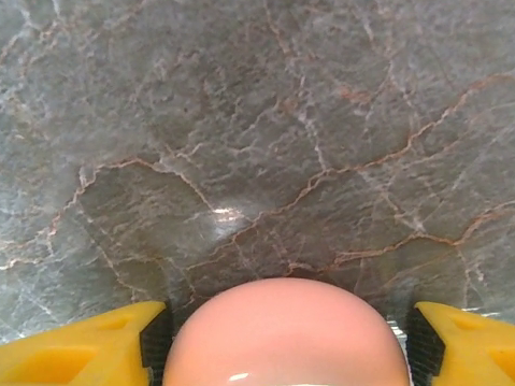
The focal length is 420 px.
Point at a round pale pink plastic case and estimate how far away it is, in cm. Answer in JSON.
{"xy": [283, 349], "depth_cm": 7.2}
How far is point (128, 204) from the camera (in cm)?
8.1
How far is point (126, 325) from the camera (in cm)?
7.8
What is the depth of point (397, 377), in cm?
7.7
